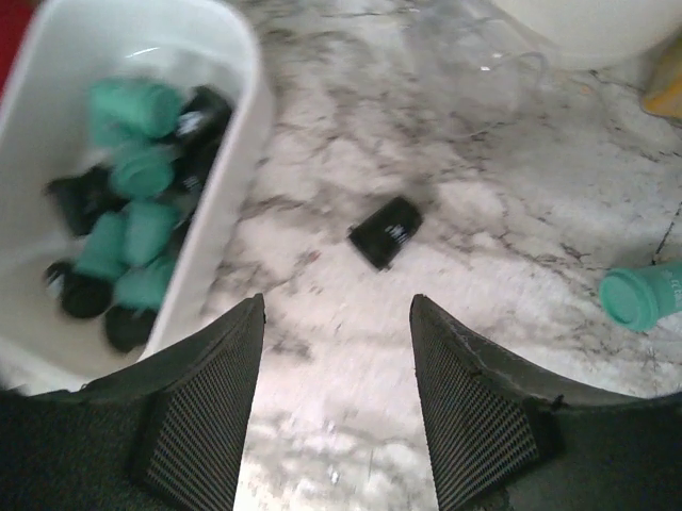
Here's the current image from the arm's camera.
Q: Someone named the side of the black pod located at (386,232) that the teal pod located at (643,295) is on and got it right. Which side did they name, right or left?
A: right
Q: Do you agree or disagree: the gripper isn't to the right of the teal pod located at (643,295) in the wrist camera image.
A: agree
